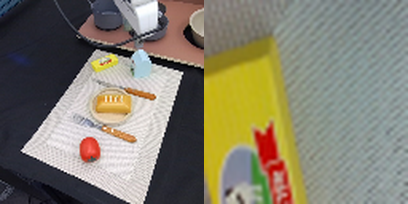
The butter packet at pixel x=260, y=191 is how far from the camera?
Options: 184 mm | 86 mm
184 mm
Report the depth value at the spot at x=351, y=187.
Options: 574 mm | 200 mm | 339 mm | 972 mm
200 mm
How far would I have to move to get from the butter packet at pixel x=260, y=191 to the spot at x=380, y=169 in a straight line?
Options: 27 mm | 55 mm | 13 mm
55 mm
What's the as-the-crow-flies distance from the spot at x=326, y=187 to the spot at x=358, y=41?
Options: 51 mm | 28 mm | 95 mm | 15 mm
51 mm
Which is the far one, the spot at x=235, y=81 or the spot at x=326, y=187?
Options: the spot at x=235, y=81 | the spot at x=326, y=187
the spot at x=326, y=187
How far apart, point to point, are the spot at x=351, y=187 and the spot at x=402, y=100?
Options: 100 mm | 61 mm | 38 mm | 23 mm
38 mm
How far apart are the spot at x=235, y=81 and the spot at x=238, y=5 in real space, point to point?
24 mm
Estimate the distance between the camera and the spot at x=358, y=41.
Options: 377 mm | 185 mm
185 mm
